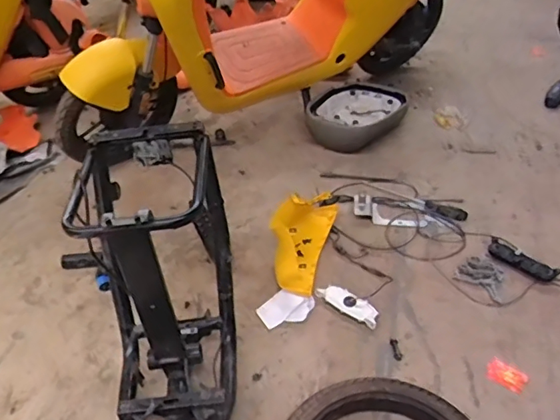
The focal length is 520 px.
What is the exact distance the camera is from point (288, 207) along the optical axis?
1.238 meters

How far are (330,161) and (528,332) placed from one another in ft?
2.487

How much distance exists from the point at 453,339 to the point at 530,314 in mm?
191

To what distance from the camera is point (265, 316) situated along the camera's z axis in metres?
1.129

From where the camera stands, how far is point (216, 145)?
5.608 ft

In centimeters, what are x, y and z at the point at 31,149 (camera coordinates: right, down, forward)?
(-81.0, -19.5, 168.4)

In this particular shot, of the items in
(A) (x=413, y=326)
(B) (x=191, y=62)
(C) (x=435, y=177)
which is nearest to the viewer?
(A) (x=413, y=326)

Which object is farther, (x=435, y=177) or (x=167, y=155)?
(x=435, y=177)

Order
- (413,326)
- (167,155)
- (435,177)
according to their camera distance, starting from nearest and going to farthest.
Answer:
(167,155), (413,326), (435,177)

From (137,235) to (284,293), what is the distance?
0.461 m

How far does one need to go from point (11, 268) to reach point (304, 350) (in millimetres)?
752

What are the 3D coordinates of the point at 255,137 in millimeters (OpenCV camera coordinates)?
(-81, -246, 1768)

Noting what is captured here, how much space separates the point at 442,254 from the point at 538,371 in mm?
341

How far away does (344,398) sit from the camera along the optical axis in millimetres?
914

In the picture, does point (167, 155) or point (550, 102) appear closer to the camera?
point (167, 155)

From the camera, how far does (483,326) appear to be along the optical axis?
1.140m

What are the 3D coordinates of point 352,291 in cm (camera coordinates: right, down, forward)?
(16.6, 18.7, 118.8)

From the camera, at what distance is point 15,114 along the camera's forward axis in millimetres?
1845

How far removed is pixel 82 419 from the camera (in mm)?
956

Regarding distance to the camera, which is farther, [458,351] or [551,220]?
[551,220]

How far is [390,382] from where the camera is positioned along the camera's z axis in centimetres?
93.4

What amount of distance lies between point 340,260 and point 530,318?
0.438 m

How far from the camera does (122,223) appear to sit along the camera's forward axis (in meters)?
0.744
